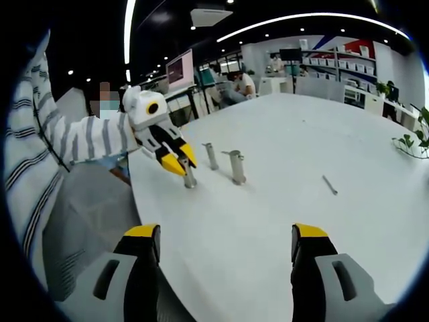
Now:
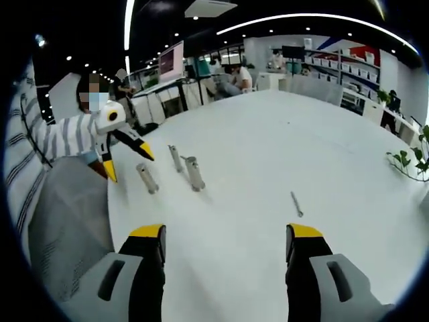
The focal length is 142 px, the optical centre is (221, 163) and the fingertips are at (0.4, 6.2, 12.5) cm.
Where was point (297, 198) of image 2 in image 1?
[329, 180]
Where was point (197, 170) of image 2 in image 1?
[240, 163]
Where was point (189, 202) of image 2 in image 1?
[231, 195]
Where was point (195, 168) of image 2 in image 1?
[240, 161]
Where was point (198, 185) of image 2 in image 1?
[240, 179]
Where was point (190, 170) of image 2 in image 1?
[233, 164]
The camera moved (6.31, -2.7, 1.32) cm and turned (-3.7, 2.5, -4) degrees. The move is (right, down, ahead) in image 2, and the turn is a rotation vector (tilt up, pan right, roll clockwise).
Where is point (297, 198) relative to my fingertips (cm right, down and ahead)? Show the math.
Match in image 1: (329, 180)
Lens distortion: too large to triangulate
Depth: about 21.3 cm
Right of the camera: about 13.0 cm
Down from the camera: about 6.0 cm
Offset = (right, down, depth) - fingertips = (13.0, 6.0, 21.3) - (0.4, 6.2, 12.5) = (12.6, -0.2, 8.8) cm
Between the fingers? no
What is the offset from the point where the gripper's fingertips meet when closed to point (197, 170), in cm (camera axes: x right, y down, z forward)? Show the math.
Match in image 1: (240, 163)
Lens distortion: small
With the camera's turn undone = (240, 163) rotated by (3.7, -2.5, 4) degrees = (234, 155)
Parallax in x = 234 - 197 = 37 px
Pixels from centre = 234 - 221 = 13 px
Depth = (focal length * move right - pixels from centre * move ahead) / parallax = (142 * 6.31 - 13 * 1.32) / 37 = (896.02 - 17.16) / 37 = 878.86 / 37 = 23.8 cm
Right of the camera = (x - centre x) * depth / focal length = (197 - 221) * 23.8 / 142 = -4.0 cm
Down from the camera = (y - centre y) * depth / focal length = (170 - 163) * 23.8 / 142 = 1.2 cm
Offset = (right, down, depth) - fingertips = (-4.0, 1.2, 23.8) - (0.4, 6.2, 12.5) = (-4.4, -5.0, 11.3) cm
Between the fingers? no
